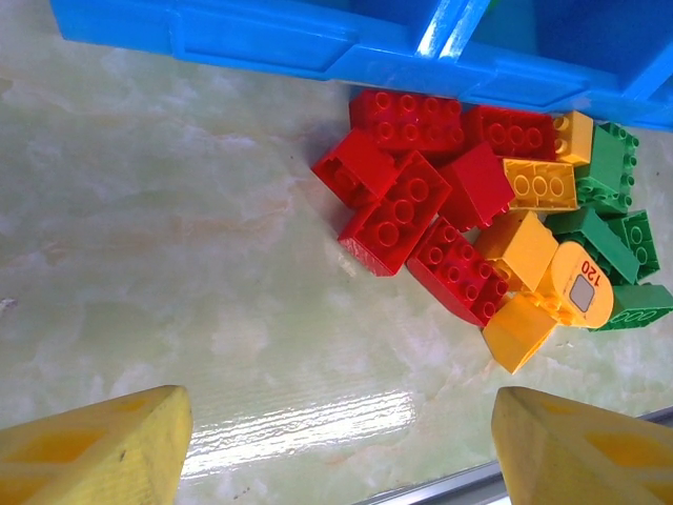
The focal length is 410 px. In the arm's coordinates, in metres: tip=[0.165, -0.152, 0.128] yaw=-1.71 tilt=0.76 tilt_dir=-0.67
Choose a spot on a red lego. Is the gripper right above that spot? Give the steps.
Red lego: at (384, 230)
Going straight down, the gripper lands at: (237, 339)
Error right in the picture ≈ 0.070 m
Error up in the picture ≈ 0.056 m
Picture right, in the arm's axes = (cos(yaw), sin(yaw)) = (cos(-1.71), sin(-1.71)) = (-0.139, -0.990)
Picture up, in the arm's axes = (-sin(yaw), cos(yaw)) = (0.990, -0.139)
Move = error right × picture right + error up × picture up = 0.070 × (-0.139, -0.990) + 0.056 × (0.990, -0.139) = (0.046, -0.077) m
Goal = tip + move = (0.165, -0.152) + (0.046, -0.077) = (0.211, -0.229) m
Distance to move = √(0.046² + (-0.077)²) = 0.090 m
Lined up (within 0.02 m)? 0.090 ≥ 0.02, so no
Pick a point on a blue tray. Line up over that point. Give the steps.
Blue tray: at (594, 57)
Going straight down, the gripper lands at: (237, 339)
Error right in the picture ≈ 0.210 m
Error up in the picture ≈ 0.177 m
Picture right, in the arm's axes = (cos(yaw), sin(yaw)) = (cos(-1.71), sin(-1.71)) = (-0.139, -0.990)
Picture up, in the arm's axes = (-sin(yaw), cos(yaw)) = (0.990, -0.139)
Move = error right × picture right + error up × picture up = 0.210 × (-0.139, -0.990) + 0.177 × (0.990, -0.139) = (0.146, -0.233) m
Goal = tip + move = (0.165, -0.152) + (0.146, -0.233) = (0.311, -0.385) m
Distance to move = √(0.146² + (-0.233)²) = 0.275 m
Lined up before the move (within 0.02 m)? 0.275 ≥ 0.02, so no
